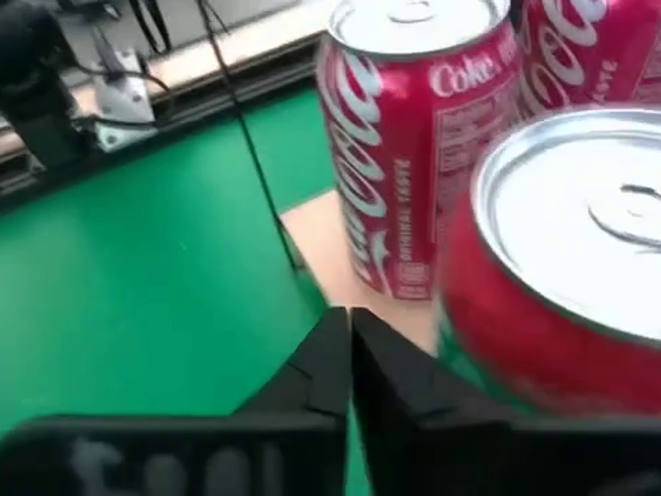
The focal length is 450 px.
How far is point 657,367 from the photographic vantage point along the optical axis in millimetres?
80

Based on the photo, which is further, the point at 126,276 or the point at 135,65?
the point at 135,65

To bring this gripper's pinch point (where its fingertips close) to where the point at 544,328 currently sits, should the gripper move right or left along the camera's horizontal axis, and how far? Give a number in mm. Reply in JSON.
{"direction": "right", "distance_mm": 36}

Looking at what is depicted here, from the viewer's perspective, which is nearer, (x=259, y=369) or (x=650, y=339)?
(x=650, y=339)

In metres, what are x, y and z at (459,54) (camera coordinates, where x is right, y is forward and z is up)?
(0.034, 0.121, 0.052)

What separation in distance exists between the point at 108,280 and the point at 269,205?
127 millimetres

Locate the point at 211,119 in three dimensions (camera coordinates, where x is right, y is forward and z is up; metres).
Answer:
(-0.110, 0.403, 0.118)

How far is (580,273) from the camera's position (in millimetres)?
88

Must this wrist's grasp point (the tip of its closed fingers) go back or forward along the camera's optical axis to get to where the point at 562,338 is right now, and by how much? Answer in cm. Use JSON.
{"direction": "back", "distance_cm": 2.5}

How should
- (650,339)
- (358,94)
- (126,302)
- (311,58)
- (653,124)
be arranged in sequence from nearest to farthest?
(650,339)
(653,124)
(358,94)
(126,302)
(311,58)

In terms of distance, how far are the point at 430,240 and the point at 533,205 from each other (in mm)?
73

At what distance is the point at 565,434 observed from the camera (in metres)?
0.04

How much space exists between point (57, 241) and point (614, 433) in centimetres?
38.7

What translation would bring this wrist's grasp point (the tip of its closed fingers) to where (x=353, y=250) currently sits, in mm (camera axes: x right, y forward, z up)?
(6, 93, 18)

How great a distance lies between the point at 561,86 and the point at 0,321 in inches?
14.08

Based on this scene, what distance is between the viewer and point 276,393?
63 millimetres

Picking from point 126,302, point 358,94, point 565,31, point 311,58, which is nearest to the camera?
point 358,94

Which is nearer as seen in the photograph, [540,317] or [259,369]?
[540,317]

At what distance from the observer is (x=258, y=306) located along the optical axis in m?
0.28

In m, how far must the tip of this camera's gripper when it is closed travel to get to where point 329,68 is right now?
0.08

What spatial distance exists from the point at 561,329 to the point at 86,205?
0.38m

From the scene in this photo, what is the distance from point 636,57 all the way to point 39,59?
363 mm

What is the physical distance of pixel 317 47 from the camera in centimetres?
45.2

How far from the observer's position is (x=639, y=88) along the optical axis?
16.1 centimetres

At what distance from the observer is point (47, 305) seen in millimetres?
300

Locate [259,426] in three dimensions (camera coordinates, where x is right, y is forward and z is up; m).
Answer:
(-0.005, 0.033, -0.014)

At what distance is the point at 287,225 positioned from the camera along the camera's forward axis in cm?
25.4
